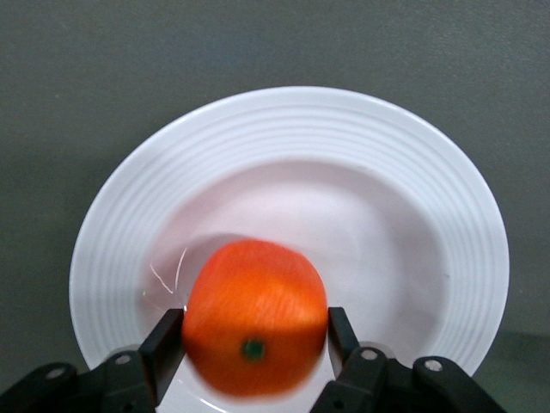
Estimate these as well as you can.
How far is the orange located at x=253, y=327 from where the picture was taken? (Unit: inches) I'd say 5.1 inches.
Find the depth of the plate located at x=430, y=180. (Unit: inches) Close to 6.1 inches.
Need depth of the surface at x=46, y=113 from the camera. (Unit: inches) Close to 6.3 inches.
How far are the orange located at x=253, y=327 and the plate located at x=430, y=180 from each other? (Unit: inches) That's roughly 4.0 inches.
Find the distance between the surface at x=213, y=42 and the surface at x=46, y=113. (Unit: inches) Roughly 3.4 inches.
